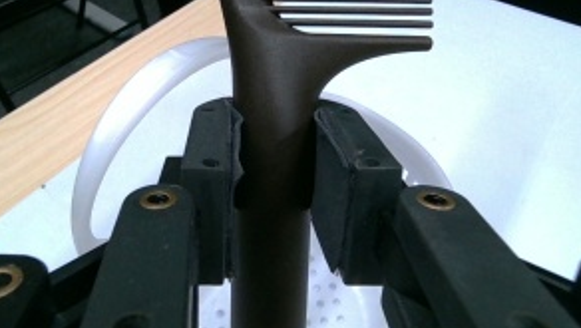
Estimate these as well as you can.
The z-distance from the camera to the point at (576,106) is 337 mm.
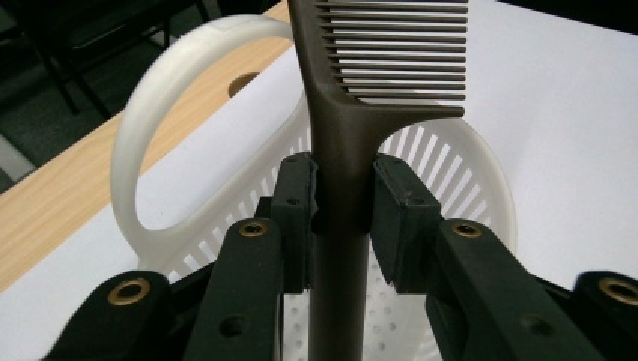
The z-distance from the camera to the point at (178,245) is 105 mm.
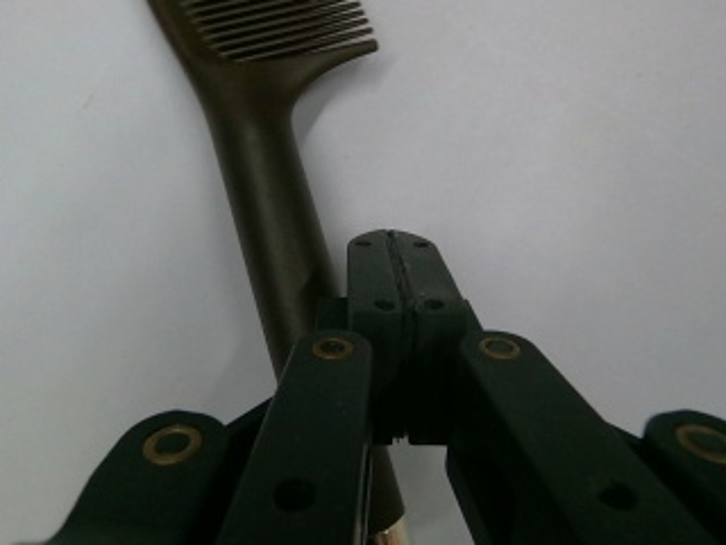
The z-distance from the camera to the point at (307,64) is 121 mm.
